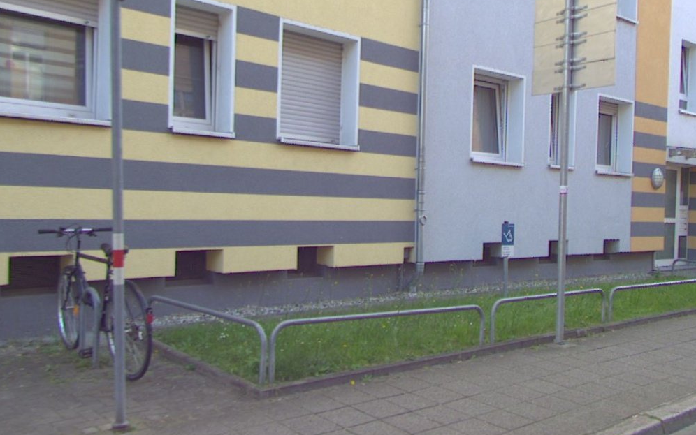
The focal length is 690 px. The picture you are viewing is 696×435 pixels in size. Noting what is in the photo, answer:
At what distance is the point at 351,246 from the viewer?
8655 millimetres

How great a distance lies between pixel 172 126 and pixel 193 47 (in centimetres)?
140

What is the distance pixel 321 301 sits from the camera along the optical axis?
329 inches

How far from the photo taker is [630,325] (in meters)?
8.04

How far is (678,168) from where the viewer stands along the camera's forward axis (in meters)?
15.1

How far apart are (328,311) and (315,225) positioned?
110cm

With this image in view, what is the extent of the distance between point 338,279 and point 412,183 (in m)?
2.68

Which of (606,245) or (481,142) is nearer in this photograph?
(481,142)

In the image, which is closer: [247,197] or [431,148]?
[247,197]

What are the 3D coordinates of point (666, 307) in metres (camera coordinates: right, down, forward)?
(4.09, 1.12, 9.01)

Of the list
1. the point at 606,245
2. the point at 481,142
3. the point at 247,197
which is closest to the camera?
the point at 247,197

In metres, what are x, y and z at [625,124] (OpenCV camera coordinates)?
(5.25, -1.70, 13.22)

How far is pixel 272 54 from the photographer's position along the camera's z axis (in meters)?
7.71

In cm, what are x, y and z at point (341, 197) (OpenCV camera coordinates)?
(-9, -24, 854)

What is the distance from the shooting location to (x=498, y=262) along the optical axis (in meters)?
10.9

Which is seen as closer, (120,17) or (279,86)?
(120,17)

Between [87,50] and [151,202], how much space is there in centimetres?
154

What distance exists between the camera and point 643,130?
13.2m

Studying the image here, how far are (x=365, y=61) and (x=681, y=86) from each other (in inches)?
341

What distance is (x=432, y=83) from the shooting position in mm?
9559

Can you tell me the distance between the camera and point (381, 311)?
7946 mm

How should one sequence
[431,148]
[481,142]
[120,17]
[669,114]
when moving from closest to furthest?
[120,17], [431,148], [481,142], [669,114]

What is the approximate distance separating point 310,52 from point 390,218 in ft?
7.51
